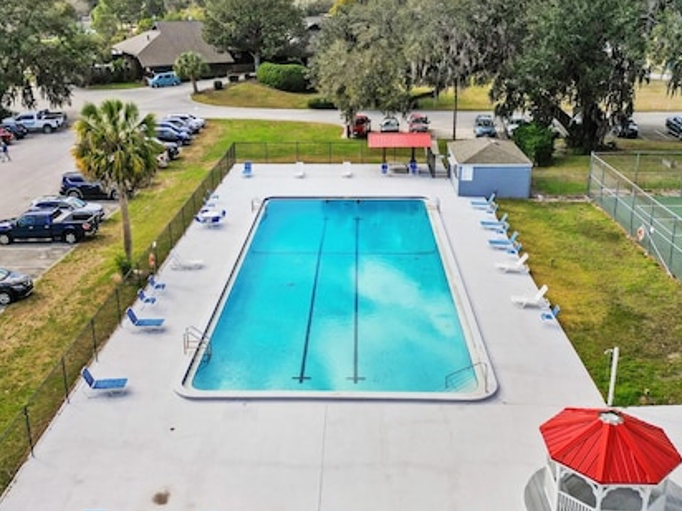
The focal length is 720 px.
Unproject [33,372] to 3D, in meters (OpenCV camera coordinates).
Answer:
(-7.94, 3.03, 18.71)

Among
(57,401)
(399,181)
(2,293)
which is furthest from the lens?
(399,181)

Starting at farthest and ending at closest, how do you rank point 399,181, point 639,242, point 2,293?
1. point 399,181
2. point 639,242
3. point 2,293

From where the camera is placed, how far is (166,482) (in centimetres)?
1415

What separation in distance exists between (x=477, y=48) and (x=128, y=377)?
30.9 m

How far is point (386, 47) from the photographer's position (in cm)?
4428

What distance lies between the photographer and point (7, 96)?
53283 millimetres

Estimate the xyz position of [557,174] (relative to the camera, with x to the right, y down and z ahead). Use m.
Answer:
(11.06, -4.17, 36.82)

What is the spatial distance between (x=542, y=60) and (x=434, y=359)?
2348cm

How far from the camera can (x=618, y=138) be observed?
150 feet

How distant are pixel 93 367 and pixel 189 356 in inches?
94.3

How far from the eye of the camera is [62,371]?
17.5m

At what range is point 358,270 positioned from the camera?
26266 mm

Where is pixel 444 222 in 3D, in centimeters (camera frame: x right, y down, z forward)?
(423, -136, 2942)

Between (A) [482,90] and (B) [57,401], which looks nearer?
(B) [57,401]

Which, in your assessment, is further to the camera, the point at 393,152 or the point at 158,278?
the point at 393,152

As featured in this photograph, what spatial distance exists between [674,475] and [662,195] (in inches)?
849

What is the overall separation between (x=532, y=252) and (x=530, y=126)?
14.3 m

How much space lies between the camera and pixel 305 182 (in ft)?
117

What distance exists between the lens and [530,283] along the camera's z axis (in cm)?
2327

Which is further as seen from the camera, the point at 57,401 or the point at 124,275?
the point at 124,275

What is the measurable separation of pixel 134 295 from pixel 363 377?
319 inches

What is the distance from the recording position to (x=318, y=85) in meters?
44.8
